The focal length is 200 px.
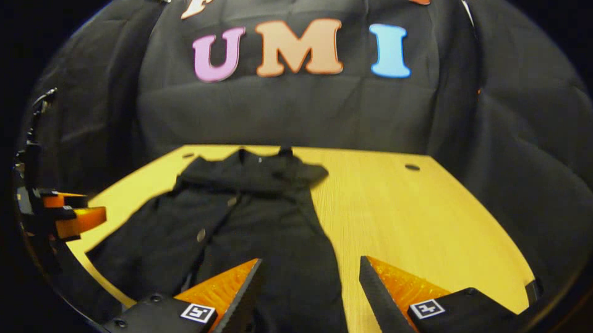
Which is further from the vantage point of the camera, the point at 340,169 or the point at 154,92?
the point at 154,92

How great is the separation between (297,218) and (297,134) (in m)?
0.577

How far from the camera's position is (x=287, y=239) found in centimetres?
27.4

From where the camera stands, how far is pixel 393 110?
0.732 meters

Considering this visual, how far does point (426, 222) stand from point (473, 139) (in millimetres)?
763

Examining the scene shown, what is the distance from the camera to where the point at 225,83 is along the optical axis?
812 mm

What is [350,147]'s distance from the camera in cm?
82.4

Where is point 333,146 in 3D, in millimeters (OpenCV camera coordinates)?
(154, -100, 838)

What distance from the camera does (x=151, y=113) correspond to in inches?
36.38

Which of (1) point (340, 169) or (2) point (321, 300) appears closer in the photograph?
(2) point (321, 300)

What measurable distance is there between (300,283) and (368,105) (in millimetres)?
753

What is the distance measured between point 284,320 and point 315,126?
767 mm

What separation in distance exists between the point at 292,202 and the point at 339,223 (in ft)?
0.316

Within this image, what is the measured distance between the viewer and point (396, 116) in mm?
738

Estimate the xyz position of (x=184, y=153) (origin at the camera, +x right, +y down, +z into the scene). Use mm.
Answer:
(-471, -76, 771)

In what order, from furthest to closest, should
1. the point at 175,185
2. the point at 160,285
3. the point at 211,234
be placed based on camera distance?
1. the point at 175,185
2. the point at 211,234
3. the point at 160,285

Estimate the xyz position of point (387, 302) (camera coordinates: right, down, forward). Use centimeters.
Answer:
(4.5, 7.5, 7.2)

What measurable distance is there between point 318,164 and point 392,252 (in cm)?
40.7

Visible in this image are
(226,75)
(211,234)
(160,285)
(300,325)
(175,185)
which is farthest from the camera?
(226,75)

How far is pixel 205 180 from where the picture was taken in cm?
39.6

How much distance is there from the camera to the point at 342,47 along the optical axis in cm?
67.7

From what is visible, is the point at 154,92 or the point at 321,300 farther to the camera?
the point at 154,92

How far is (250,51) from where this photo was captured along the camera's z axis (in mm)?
740
